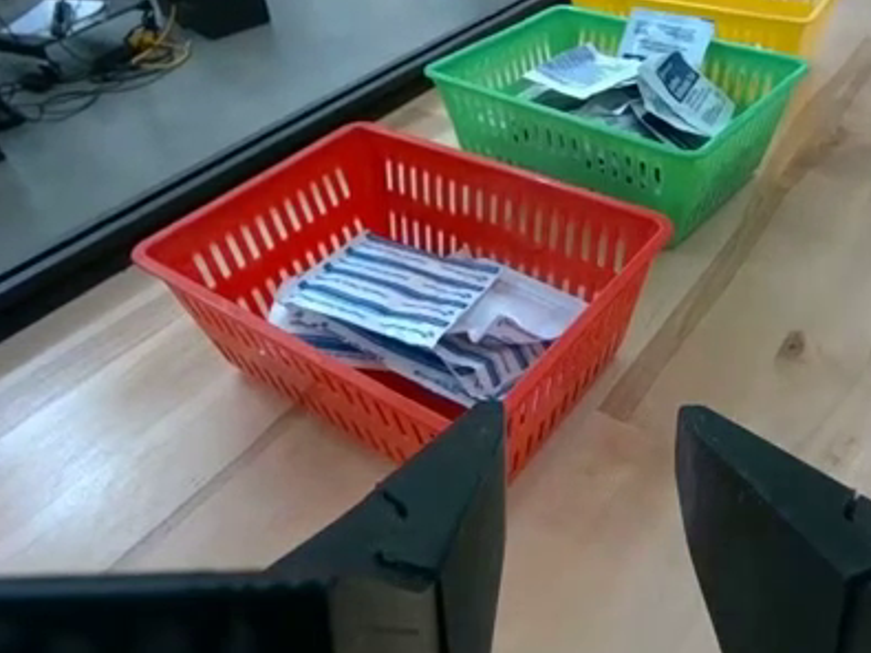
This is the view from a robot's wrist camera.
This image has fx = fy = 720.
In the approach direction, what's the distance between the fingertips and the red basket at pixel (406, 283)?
About 15.2cm.
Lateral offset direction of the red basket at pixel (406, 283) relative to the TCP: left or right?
Left.
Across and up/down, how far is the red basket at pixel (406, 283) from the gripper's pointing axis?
5.6cm left and 2.5cm down.
